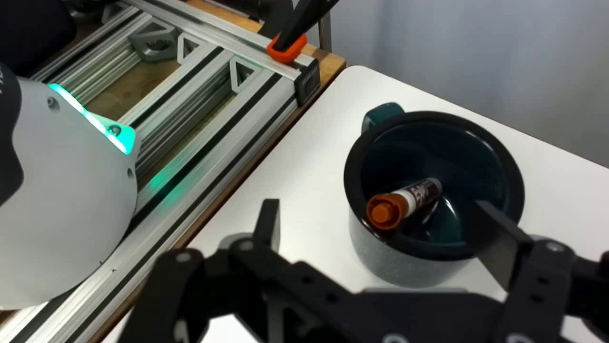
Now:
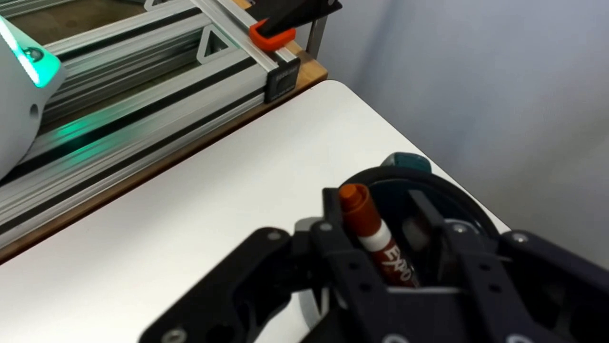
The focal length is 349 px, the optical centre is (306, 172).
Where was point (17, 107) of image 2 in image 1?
[119, 175]
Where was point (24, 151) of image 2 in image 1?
[133, 205]
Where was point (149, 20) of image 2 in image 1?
[186, 71]
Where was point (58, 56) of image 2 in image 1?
[130, 125]
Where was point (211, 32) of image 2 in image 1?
[236, 63]
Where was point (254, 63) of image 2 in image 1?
[279, 77]
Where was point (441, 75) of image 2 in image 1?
[463, 14]
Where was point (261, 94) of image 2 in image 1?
[294, 101]
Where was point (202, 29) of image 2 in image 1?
[229, 63]
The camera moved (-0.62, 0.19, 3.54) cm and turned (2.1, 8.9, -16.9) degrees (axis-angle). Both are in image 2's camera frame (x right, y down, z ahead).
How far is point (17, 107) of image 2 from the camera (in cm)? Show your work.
In image 1: (119, 175)
Lens distortion: small
Without the rotation = (119, 175) rotated by (-2.1, -8.9, 16.9) degrees = (50, 120)
Parallax in x = 50 − 17 = 33 px
Pixels from centre = 50 − 306 = -256 px
Depth = (focal length × move right − pixels from centre × move ahead) / parallax = (349 × (-0.62) − (-256) × 3.54) / 33 = (-216.38 − (-906.24)) / 33 = 689.86 / 33 = 20.9 cm
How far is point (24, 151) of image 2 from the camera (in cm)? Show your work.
In image 1: (133, 205)
Lens distortion: small
Without the rotation = (133, 205) rotated by (-2.1, -8.9, 16.9) degrees = (55, 156)
Parallax in x = 55 − 24 = 31 px
Pixels from centre = 55 − 306 = -251 px
Depth = (focal length × move right − pixels from centre × move ahead) / parallax = (349 × (-0.62) − (-251) × 3.54) / 31 = (-216.38 − (-888.54)) / 31 = 672.16 / 31 = 21.7 cm
